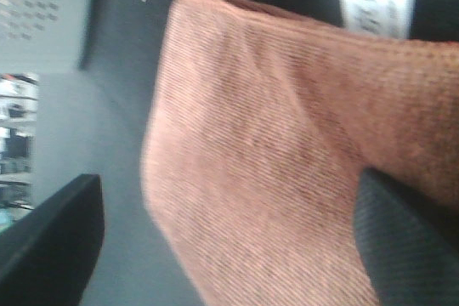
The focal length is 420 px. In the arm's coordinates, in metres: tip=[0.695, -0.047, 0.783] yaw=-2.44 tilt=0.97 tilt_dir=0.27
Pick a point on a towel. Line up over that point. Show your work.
Towel: pixel (286, 159)
Going straight down, the gripper lands at: (299, 188)
Gap right in the image ≈ -0.006 m
Gap up in the image ≈ 0.009 m
Image right, in the arm's axes = (cos(yaw), sin(yaw)) = (cos(-2.44), sin(-2.44)) = (-0.764, -0.645)
Image up, in the arm's axes = (-sin(yaw), cos(yaw)) = (0.645, -0.764)
Move = gap right × image right + gap up × image up = -0.006 × (-0.764, -0.645) + 0.009 × (0.645, -0.764) = (0.010, -0.003) m
New position = tip + move = (0.695, -0.047) + (0.010, -0.003) = (0.705, -0.050) m
Distance to move = √(0.010² + (-0.003)²) = 0.010 m
Lined up before the move (within 0.02 m)? 0.010 < 0.02, so yes
